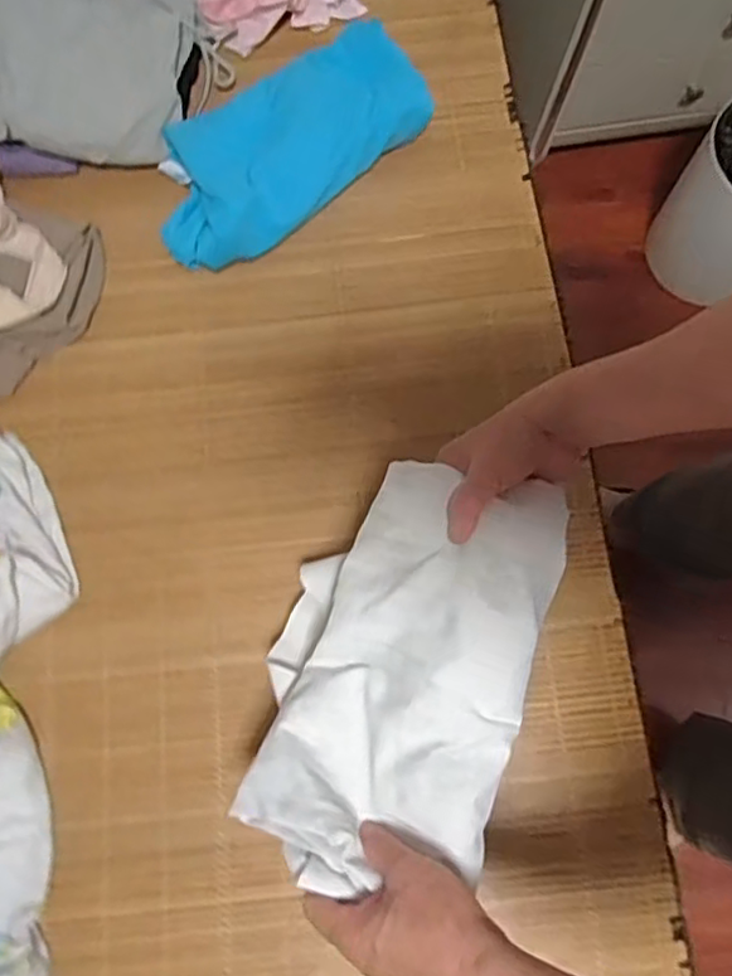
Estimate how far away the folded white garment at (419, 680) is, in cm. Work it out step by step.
Edges: (445, 465), (327, 898)
True span ≈ 33.0 cm
Span in the image = √((445 - 327)² + (898 - 465)²) = 449 px
Focal length ≈ 740 px
Depth = focal length × true span / span in the image = 740 × 33.0 / 449 = 54.4 cm
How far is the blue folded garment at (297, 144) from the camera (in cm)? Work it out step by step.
Edges: (162, 235), (428, 84)
True span ≈ 32.2 cm
Span in the image = √((428 - 162)² + (235 - 84)²) = 306 px
Depth = focal length × true span / span in the image = 740 × 32.2 / 306 = 77.9 cm
